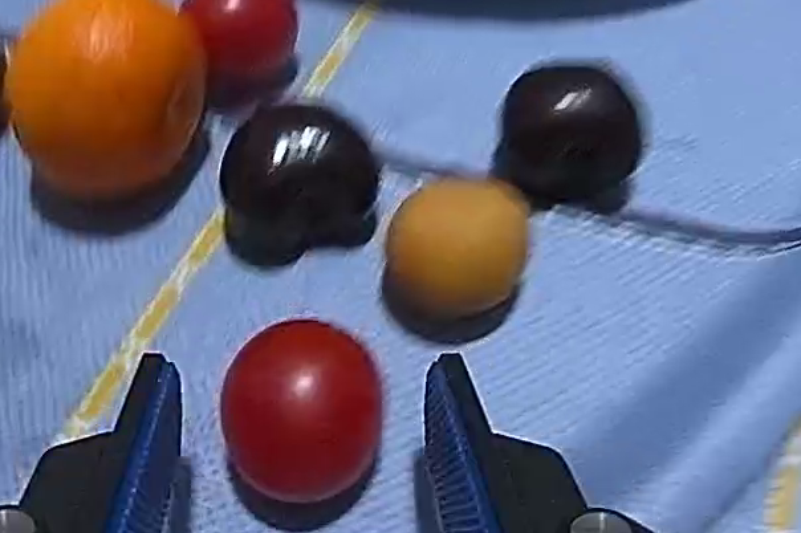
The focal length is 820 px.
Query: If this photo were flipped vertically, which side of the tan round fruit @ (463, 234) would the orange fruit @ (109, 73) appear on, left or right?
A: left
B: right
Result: A
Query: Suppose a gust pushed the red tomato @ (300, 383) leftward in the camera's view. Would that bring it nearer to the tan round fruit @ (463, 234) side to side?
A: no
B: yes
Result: A
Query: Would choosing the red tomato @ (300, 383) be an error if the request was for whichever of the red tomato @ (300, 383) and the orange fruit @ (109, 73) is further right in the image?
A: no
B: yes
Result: A
